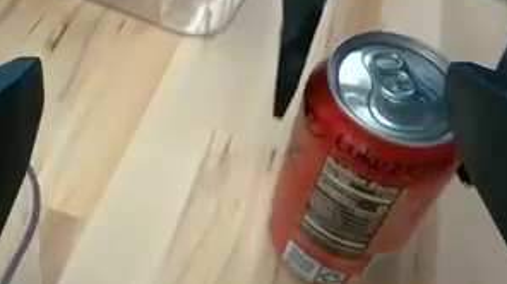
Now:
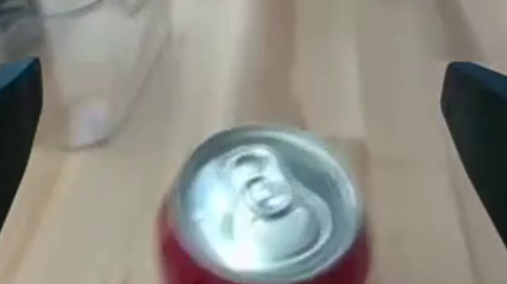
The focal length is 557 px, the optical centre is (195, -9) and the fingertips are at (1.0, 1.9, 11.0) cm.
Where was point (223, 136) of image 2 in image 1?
[362, 36]
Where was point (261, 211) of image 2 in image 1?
[393, 92]
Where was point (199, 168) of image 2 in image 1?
[345, 56]
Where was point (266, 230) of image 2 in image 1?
[395, 105]
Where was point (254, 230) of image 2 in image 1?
[388, 104]
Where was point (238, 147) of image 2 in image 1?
[374, 46]
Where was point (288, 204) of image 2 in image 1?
[413, 91]
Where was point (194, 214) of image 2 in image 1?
[341, 87]
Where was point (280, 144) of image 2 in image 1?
[405, 50]
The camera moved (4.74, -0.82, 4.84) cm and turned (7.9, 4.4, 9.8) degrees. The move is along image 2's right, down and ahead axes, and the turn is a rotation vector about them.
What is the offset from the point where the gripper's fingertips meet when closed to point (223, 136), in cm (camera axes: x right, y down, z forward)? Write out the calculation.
Same point in image 1: (362, 36)
Lens distortion: small
Corrected for the turn = (362, 36) rotated by (-7.9, -4.4, -9.8) degrees = (331, 87)
Parallax in x = 331 - 223 = 108 px
Pixels from centre = 331 - 195 = 136 px
Depth = (focal length · move right - pixels from centre · move ahead) / parallax = (557 · 4.74 - 136 · 4.84) / 108 = (2640.18 - 658.24) / 108 = 1981.94 / 108 = 18.4 cm
Right of the camera = (x - centre x) · depth / focal length = (223 - 195) · 18.4 / 557 = 0.9 cm
Down from the camera = (y - centre y) · depth / focal length = (136 - (-9)) · 18.4 / 557 = 4.8 cm
Offset = (right, down, depth) - fingertips = (0.9, 4.8, 18.4) - (1.0, 1.9, 11.0) = (-0.1, 2.9, 7.4) cm
Between the fingers? no
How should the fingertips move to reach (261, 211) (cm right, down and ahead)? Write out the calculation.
Same point in image 1: (393, 92)
Lens distortion: small
Corrected for the turn = (393, 92) rotated by (-7.9, -4.4, -9.8) degrees = (372, 138)
Parallax in x = 372 - 261 = 111 px
Pixels from centre = 372 - 195 = 177 px
Depth = (focal length · move right - pixels from centre · move ahead) / parallax = (557 · 4.74 - 177 · 4.84) / 111 = (2640.18 - 856.68) / 111 = 1783.5 / 111 = 16.1 cm
Right of the camera = (x - centre x) · depth / focal length = (261 - 195) · 16.1 / 557 = 1.9 cm
Down from the camera = (y - centre y) · depth / focal length = (211 - (-9)) · 16.1 / 557 = 6.4 cm
Offset = (right, down, depth) - fingertips = (1.9, 6.4, 16.1) - (1.0, 1.9, 11.0) = (0.9, 4.5, 5.1) cm
Between the fingers? no
